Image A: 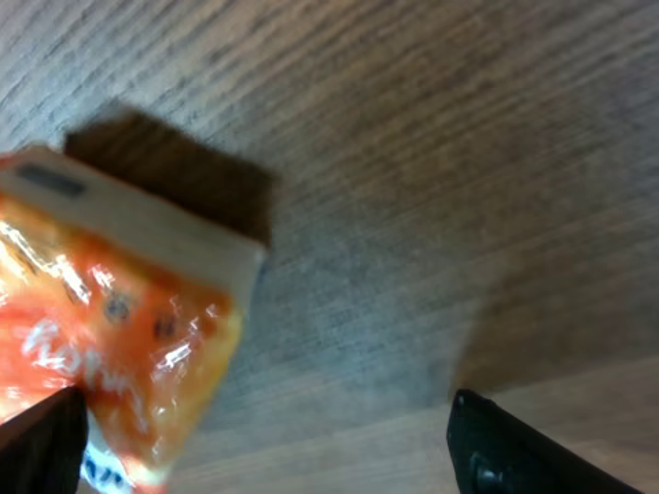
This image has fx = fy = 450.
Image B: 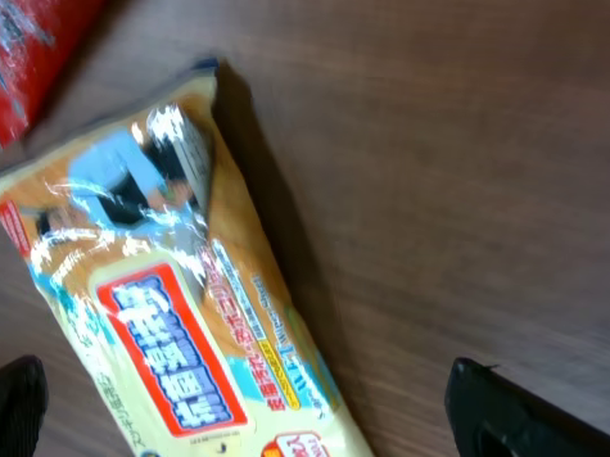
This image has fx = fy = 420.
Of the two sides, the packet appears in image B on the left.
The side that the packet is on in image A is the left.
